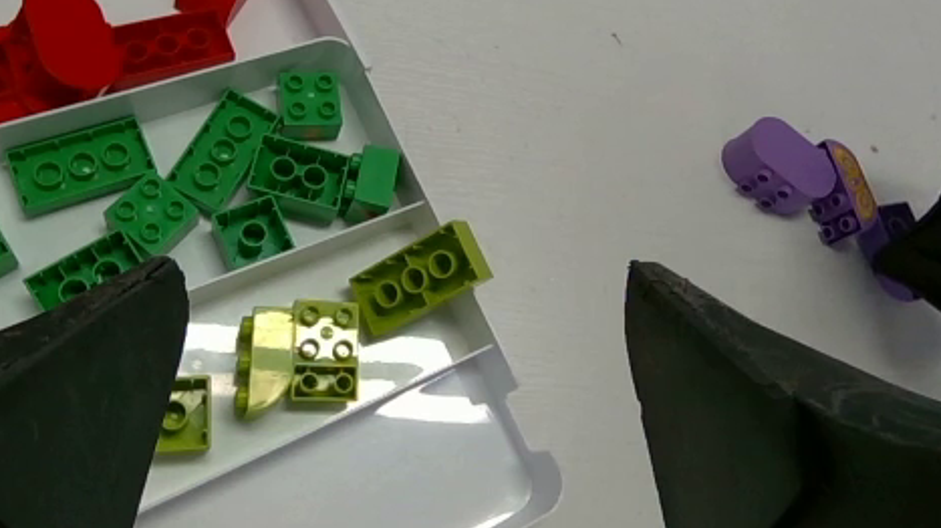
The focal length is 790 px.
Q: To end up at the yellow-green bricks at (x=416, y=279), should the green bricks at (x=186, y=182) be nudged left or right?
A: right
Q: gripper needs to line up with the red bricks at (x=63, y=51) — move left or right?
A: left
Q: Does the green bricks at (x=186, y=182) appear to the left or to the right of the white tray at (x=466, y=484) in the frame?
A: left
